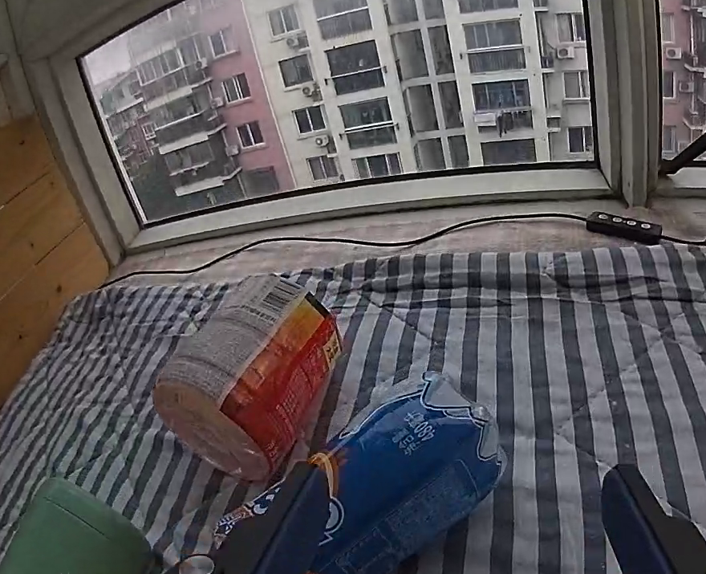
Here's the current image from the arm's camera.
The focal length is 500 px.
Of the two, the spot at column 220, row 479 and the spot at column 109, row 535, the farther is the spot at column 220, row 479.
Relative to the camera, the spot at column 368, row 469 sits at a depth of 179mm.
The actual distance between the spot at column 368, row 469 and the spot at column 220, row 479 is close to 141mm.
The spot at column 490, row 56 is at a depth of 449mm.
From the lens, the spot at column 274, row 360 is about 256mm away.
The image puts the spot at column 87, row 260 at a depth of 630mm.
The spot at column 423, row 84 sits 490mm from the camera.
